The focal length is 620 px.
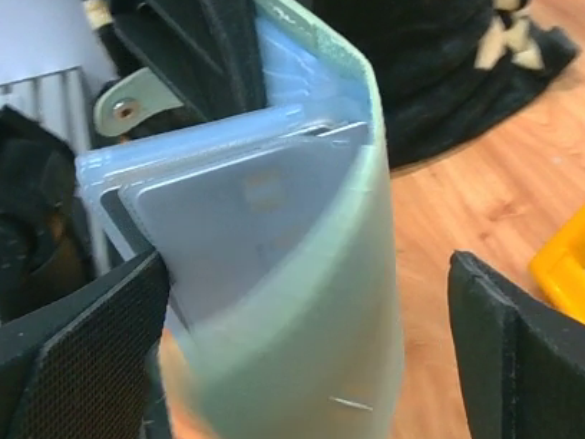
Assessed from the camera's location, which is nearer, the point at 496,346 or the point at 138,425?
the point at 496,346

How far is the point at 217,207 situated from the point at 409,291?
327mm

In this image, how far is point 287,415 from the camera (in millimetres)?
140

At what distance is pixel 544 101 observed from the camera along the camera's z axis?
0.57m

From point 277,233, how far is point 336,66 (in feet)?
0.13

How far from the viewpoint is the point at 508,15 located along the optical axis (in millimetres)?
558

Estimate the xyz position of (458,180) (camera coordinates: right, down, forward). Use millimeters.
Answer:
(141, -34, 515)

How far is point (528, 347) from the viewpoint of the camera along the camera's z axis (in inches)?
3.57

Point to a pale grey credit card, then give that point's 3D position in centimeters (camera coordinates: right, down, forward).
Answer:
[232, 205], at (-1.3, -0.3, 14.0)

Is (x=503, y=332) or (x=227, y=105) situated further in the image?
(x=227, y=105)

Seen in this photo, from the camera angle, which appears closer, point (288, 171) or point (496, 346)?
point (496, 346)

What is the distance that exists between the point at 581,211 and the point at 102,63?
517mm

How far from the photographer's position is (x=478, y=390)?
0.12 meters

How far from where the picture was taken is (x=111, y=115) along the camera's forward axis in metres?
0.22

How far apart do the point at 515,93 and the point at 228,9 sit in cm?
46.8

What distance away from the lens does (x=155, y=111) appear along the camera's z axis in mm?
229

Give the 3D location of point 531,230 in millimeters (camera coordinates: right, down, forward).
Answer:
(187, 8, 471)

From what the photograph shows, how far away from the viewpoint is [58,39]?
25.63 inches
